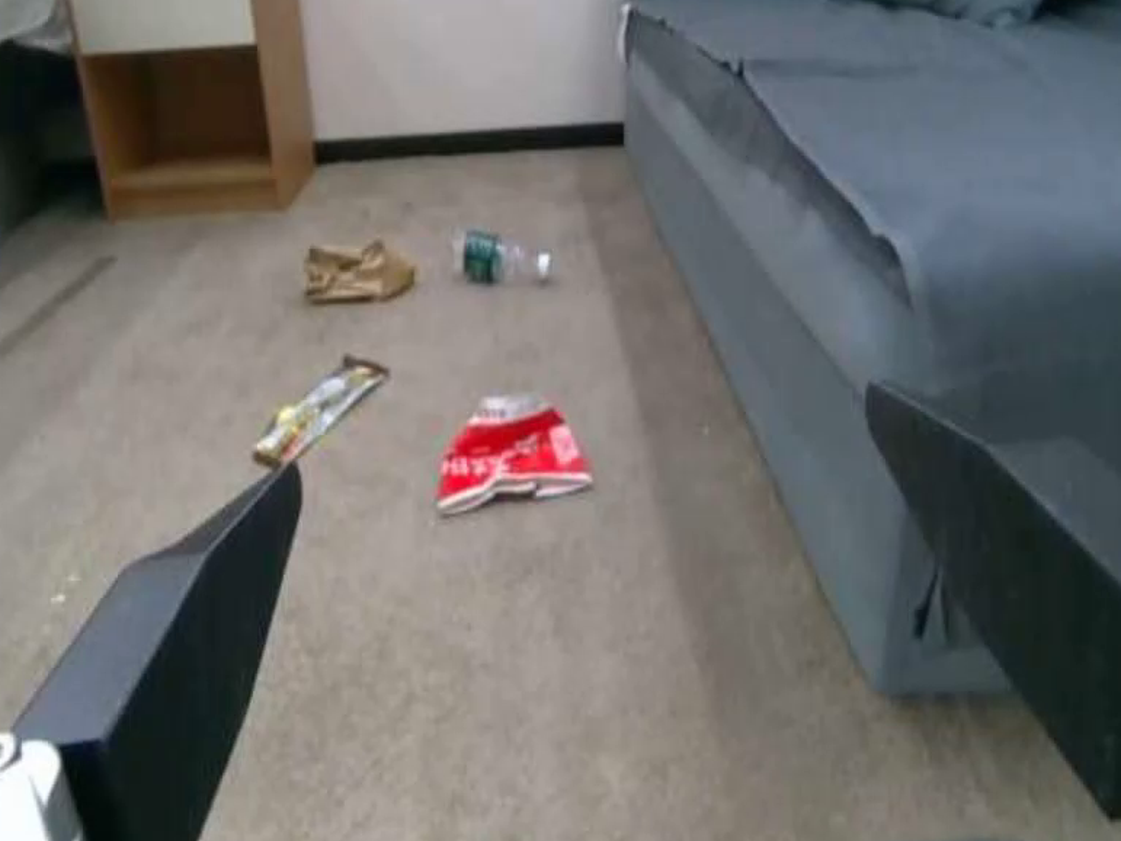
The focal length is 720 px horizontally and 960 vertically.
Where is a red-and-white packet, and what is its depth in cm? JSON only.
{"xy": [515, 470], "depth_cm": 76.3}
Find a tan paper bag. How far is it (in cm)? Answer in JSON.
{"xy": [358, 271], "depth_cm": 116.4}
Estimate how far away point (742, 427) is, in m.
0.839
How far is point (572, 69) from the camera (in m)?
1.813
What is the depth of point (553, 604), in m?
0.637
